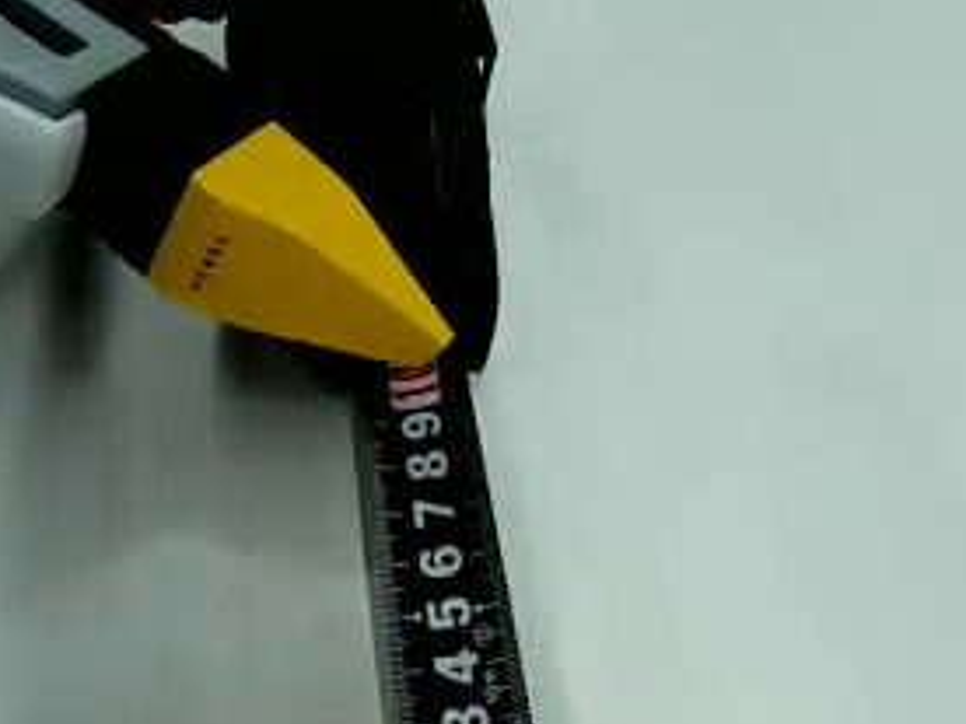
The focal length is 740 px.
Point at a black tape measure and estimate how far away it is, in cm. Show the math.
Position in the image: (453, 669)
Endpoints: (381, 648), (511, 625)
Size in the image = √((511 - 381)² + (648 - 625)²) = 132 px
Actual size ≈ 2.2 cm
Depth = focal length × actual size / size in the image = 740 × 2.2 / 132 = 12.3 cm
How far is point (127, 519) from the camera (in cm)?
15.4
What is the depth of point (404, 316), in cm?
11.9
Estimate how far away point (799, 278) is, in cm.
17.4
